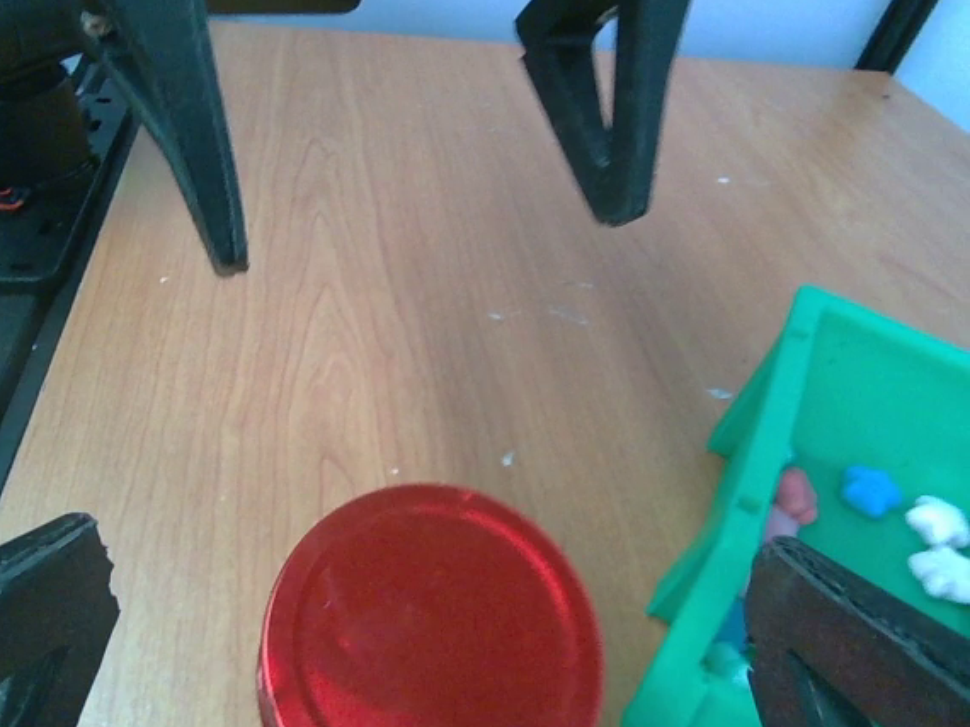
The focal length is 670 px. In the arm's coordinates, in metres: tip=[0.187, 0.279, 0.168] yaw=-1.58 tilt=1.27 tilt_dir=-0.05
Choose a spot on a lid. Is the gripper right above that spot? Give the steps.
Lid: pixel (426, 623)
Spot straight below the gripper: (410, 653)
Offset right in the picture ≈ 0.003 m
Offset up in the picture ≈ 0.006 m
Picture right, in the arm's axes = (cos(yaw), sin(yaw)) = (cos(-1.58), sin(-1.58)) = (-0.009, -1.000)
Picture up, in the arm's axes = (-sin(yaw), cos(yaw)) = (1.000, -0.009)
Move = offset right × picture right + offset up × picture up = 0.003 × (-0.009, -1.000) + 0.006 × (1.000, -0.009) = (0.006, -0.003) m
New position = tip + move = (0.187, 0.279) + (0.006, -0.003) = (0.193, 0.276) m
Length of the move = √(0.006² + (-0.003)²) = 0.007 m
Lined up (within 0.02 m)? 0.007 < 0.02, so yes
